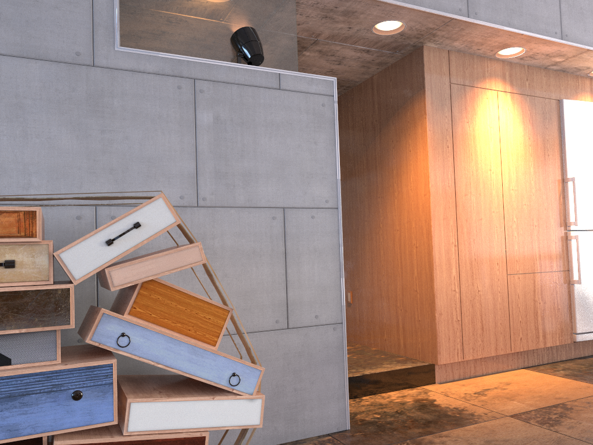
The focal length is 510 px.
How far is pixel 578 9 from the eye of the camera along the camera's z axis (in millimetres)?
4291

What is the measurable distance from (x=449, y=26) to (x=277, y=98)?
1.65 m

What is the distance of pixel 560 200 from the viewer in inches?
188

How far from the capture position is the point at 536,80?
4.72 metres

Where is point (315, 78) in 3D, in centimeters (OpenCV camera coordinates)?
(-2, -94, 311)

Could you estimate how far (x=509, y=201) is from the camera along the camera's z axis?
14.7 feet

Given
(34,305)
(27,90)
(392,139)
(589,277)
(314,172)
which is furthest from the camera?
(589,277)

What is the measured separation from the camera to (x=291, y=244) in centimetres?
298

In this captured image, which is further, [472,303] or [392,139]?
[392,139]

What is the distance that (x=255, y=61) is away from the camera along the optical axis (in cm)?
298

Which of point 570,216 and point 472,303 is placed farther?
point 570,216

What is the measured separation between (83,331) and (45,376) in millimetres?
313

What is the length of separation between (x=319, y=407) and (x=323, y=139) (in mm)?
1594

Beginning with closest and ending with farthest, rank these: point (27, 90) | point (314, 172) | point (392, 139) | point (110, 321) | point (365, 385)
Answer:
point (110, 321) < point (27, 90) < point (314, 172) < point (365, 385) < point (392, 139)

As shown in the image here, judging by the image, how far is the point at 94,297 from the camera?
8.17 ft

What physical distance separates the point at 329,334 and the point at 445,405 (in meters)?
1.07

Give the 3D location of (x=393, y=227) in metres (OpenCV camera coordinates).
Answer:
(0.66, -0.06, 4.53)

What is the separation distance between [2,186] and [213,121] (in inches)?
41.9

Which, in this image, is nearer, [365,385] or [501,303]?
[365,385]

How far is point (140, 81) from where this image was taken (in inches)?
104

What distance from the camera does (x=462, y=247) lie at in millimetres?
4203

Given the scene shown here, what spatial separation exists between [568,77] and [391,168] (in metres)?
2.02

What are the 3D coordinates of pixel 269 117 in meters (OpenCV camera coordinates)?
(-0.28, -0.67, 2.96)
